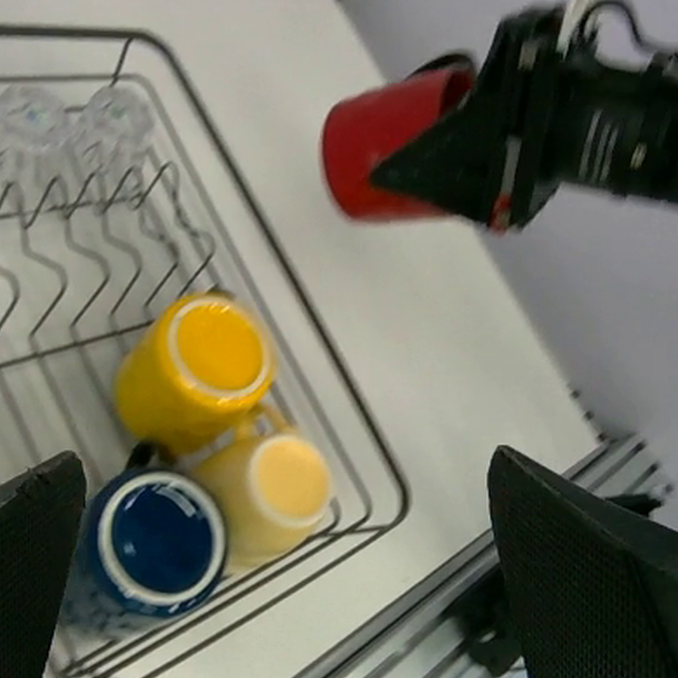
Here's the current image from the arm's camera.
Moving the red mug seen at x=376, y=122 toward the rack seen at x=2, y=348: is that a move to the left or to the right in this view? -> left
Is the yellow mug seen at x=199, y=371 narrow enough to go between the gripper's fingers at their full opening of 100 mm? (Y/N) -> Y
Toward the blue mug seen at x=152, y=541 in the image: is the yellow mug seen at x=199, y=371 moved up or down? -> down
